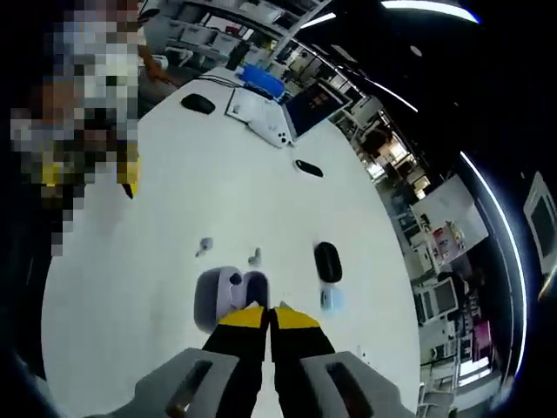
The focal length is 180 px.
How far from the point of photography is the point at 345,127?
5198 millimetres

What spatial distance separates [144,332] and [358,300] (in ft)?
1.44

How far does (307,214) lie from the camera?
435 millimetres

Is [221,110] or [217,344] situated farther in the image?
[221,110]

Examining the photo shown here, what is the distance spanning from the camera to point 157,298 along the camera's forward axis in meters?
0.18

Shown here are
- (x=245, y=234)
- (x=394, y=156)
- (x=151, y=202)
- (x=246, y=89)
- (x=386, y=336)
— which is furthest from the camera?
(x=394, y=156)

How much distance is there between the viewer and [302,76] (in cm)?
468.0

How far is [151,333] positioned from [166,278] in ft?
0.25

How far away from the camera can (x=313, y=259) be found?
368 millimetres

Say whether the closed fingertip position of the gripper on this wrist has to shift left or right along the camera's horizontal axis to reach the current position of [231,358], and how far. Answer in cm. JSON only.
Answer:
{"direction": "left", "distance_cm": 2.7}

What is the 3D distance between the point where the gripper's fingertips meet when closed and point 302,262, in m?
0.23

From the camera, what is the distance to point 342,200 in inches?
23.60

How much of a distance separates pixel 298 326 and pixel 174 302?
17.9 cm

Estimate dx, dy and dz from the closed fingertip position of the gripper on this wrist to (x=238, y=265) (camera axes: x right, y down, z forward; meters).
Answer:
(-0.063, 0.013, 0.141)

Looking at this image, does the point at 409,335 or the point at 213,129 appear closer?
the point at 213,129

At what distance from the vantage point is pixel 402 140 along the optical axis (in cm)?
422.3

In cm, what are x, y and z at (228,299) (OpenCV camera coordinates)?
(-2.9, 5.2, 11.1)

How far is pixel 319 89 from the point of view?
585mm

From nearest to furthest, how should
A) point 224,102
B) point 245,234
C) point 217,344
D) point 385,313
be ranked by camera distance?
point 217,344
point 245,234
point 385,313
point 224,102

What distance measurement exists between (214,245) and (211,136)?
273mm

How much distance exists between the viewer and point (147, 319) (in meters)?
0.16

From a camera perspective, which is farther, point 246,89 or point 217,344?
point 246,89

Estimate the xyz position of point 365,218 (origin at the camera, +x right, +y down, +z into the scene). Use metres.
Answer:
(0.362, -0.007, 0.650)

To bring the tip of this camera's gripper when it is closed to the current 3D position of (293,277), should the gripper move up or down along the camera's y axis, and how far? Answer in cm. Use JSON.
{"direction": "down", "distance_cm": 4.7}

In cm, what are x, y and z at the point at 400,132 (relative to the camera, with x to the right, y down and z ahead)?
(404.3, -273.8, 422.6)

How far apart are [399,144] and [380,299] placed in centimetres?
590.8

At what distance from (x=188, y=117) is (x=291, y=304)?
18.76 inches
